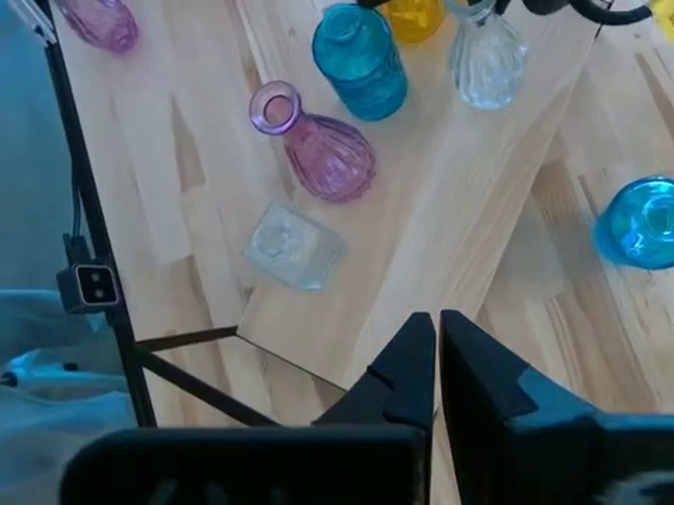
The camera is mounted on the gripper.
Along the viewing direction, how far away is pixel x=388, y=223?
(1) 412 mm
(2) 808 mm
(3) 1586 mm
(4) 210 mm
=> (1)
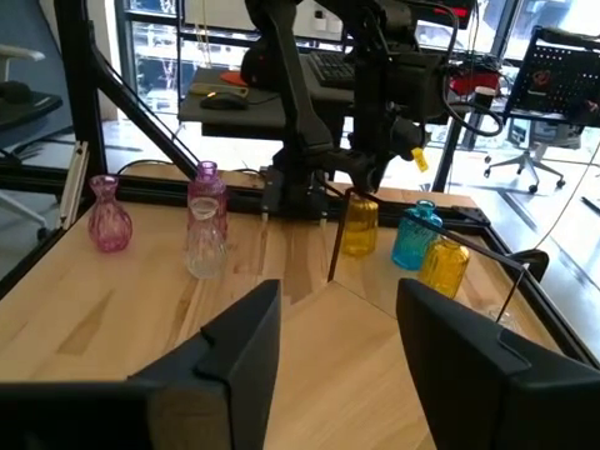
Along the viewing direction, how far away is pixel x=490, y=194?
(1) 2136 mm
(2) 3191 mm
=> (2)
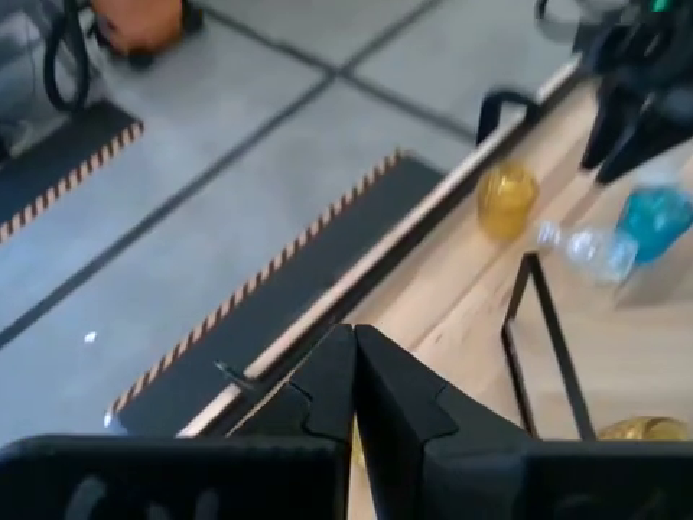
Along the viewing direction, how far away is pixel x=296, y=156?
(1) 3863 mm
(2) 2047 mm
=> (2)
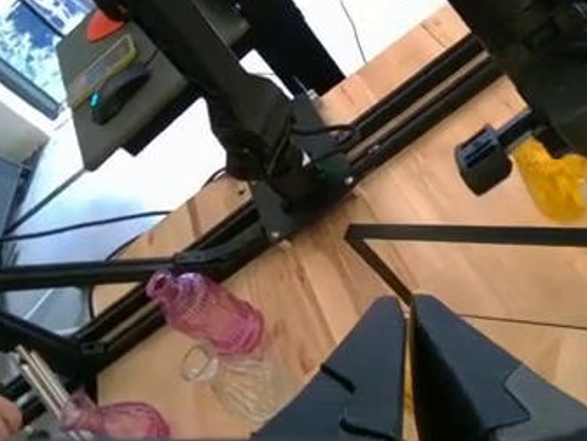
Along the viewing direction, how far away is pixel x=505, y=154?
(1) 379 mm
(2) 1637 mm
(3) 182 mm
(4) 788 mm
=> (1)
